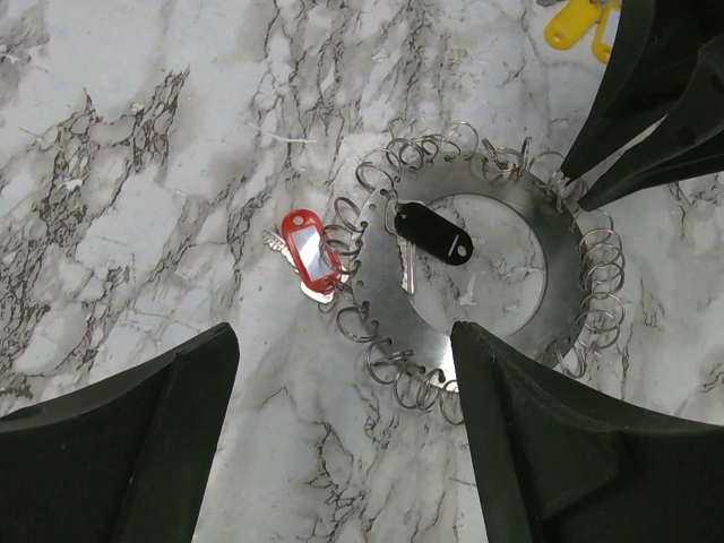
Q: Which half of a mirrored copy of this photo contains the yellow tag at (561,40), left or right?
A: Left.
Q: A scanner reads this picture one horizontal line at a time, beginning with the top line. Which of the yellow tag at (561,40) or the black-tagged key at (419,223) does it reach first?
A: The yellow tag.
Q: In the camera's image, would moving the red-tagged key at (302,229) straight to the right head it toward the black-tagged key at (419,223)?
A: Yes.
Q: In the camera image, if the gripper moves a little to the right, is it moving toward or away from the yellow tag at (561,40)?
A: Toward.
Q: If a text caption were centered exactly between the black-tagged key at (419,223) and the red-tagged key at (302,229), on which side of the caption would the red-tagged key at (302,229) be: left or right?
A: Left.
